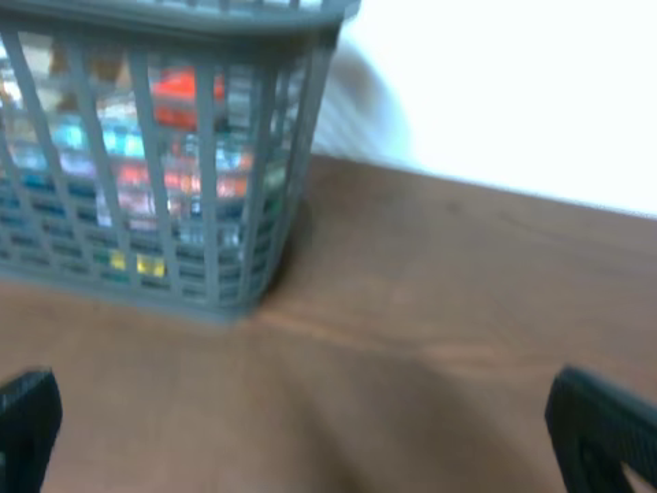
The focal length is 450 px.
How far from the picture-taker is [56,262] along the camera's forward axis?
368 millimetres

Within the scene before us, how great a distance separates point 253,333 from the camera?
410 mm

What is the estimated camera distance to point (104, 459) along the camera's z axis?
307 mm

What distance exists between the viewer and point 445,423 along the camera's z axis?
1.196 feet

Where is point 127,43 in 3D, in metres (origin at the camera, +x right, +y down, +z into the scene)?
(-0.103, -0.105, 0.222)

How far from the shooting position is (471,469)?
339 millimetres

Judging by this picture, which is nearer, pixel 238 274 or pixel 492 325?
pixel 238 274

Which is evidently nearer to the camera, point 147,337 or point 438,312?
point 147,337

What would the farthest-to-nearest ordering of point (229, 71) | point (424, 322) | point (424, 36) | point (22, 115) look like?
point (424, 36) → point (424, 322) → point (22, 115) → point (229, 71)

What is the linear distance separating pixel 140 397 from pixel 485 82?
0.54m

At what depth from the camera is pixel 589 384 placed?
0.08m

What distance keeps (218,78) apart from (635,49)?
1.757 ft

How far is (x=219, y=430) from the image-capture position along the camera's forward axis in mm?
335

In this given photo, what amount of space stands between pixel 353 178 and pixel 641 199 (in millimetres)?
411

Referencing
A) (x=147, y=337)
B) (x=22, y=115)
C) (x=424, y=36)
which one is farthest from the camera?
(x=424, y=36)

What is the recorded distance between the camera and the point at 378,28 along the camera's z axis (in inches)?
22.25

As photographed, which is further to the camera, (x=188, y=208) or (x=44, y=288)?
(x=44, y=288)

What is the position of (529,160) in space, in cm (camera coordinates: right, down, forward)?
(28.4, -12.2, 64.2)

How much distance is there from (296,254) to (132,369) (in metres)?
0.21

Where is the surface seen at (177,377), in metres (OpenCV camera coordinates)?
(-0.126, 0.109, 0.364)

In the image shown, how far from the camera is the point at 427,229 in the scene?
0.57 metres

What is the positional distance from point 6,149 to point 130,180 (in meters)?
0.09

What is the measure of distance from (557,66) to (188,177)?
49.7 centimetres
